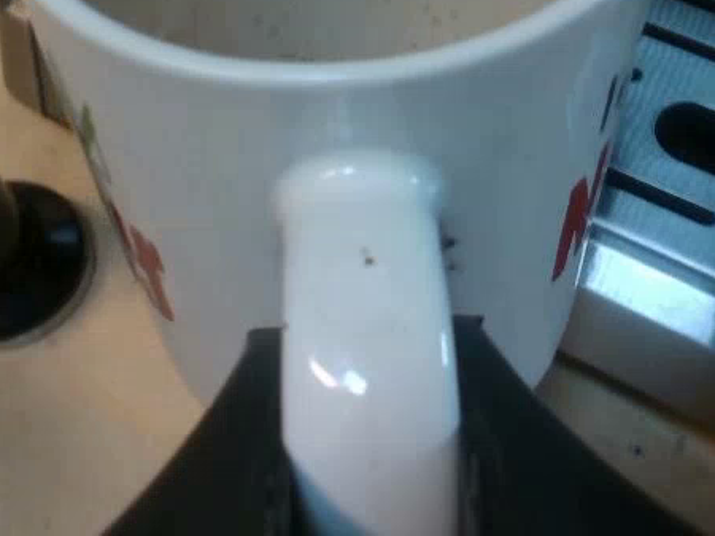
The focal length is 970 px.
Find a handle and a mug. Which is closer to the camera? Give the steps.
Handle: at (369, 360), depth ≈ 8.6 cm
Mug: at (337, 7), depth ≈ 17.5 cm
Comparison: 8.6 < 17.5
Answer: handle
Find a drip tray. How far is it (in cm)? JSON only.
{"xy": [712, 304], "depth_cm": 22.3}
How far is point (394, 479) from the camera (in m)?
0.083
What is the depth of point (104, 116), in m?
0.113
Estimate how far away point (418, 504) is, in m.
0.084
